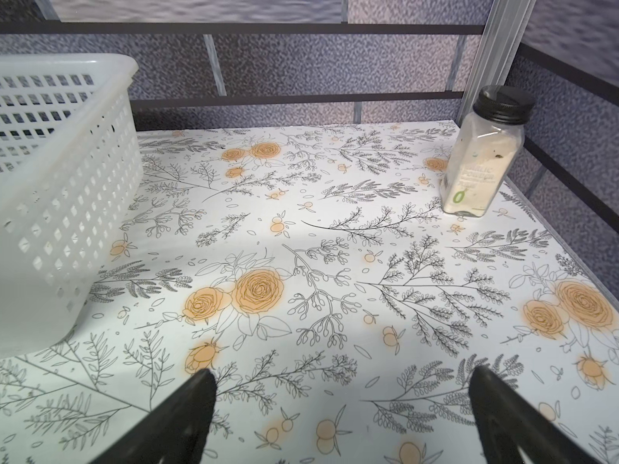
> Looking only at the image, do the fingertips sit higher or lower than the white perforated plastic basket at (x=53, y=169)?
lower
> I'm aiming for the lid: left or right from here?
right
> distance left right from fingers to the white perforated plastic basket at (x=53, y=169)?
left: 15.0 cm
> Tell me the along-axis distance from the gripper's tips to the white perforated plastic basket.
7.1 cm
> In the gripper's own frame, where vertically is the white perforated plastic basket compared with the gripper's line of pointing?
up: 5.5 cm
